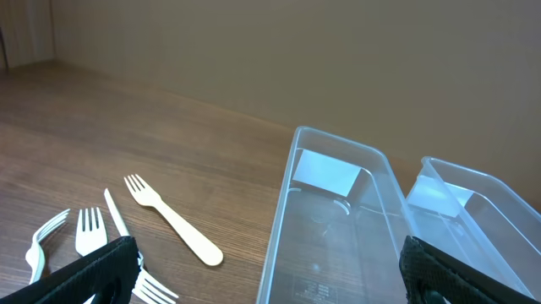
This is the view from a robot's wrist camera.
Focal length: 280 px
estimated depth of the spot at x=439, y=221 - 0.427 metres.
estimated depth of the spot at x=485, y=127 - 0.583 metres.
estimated depth of the spot at x=487, y=111 - 0.566 metres.
estimated depth of the spot at x=250, y=46 - 0.560 metres.
estimated depth of the spot at x=228, y=200 - 0.370 metres.
estimated depth of the spot at x=336, y=191 - 0.432 metres.
d(the spot at x=485, y=127, the spot at x=439, y=221) - 0.299 metres.
